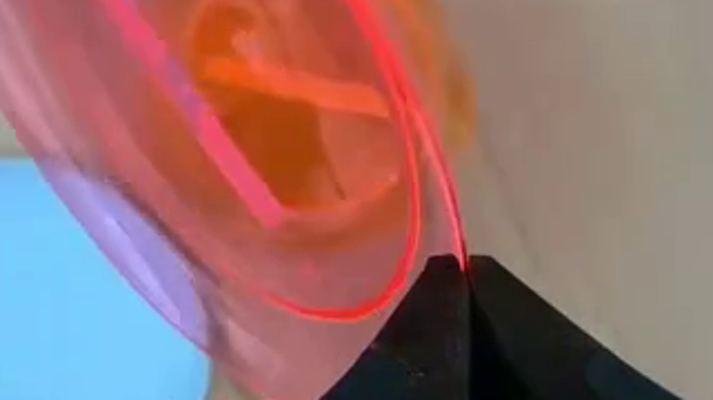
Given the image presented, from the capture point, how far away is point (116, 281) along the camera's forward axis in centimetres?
38.6

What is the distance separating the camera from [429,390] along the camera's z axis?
6.6 centimetres

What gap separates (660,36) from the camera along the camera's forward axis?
12.09 inches

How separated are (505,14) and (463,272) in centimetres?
24.3

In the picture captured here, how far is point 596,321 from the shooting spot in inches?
13.61

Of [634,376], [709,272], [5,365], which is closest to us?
[634,376]

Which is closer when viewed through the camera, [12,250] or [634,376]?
[634,376]

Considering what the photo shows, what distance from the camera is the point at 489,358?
0.276 feet

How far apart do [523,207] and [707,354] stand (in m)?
0.114

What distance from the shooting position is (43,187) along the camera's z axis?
1.219 feet

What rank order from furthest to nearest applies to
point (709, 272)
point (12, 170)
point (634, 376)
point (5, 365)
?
point (5, 365) > point (12, 170) > point (709, 272) > point (634, 376)

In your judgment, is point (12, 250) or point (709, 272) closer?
point (709, 272)

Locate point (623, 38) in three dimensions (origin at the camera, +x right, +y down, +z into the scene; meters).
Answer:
(0.119, -0.072, 0.311)

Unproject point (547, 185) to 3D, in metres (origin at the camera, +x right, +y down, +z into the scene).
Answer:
(0.090, -0.007, 0.334)

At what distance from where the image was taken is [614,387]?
6.6 cm

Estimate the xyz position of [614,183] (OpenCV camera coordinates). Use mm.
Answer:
(120, -8, 328)

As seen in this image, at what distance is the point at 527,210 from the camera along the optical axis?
33.9 centimetres

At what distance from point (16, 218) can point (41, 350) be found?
75mm

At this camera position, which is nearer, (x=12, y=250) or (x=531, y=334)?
(x=531, y=334)

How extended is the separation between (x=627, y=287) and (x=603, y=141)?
0.072 metres

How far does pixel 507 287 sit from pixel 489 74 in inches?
9.69

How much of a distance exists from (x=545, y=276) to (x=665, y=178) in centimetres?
7.2

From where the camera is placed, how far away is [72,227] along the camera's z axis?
0.381 metres
